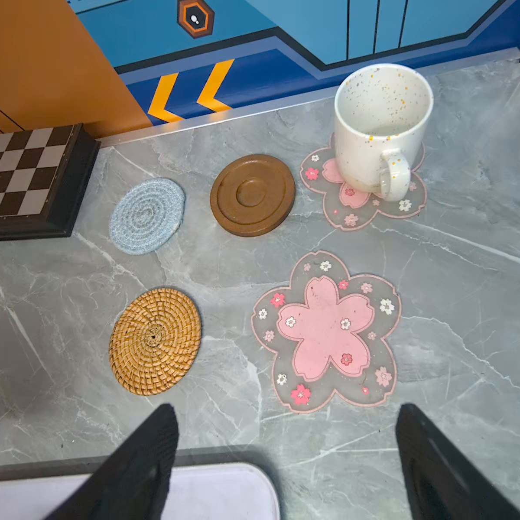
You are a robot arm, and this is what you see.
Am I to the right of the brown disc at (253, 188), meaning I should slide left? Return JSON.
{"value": true}

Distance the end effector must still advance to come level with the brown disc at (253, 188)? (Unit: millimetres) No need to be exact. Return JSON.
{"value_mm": 307}

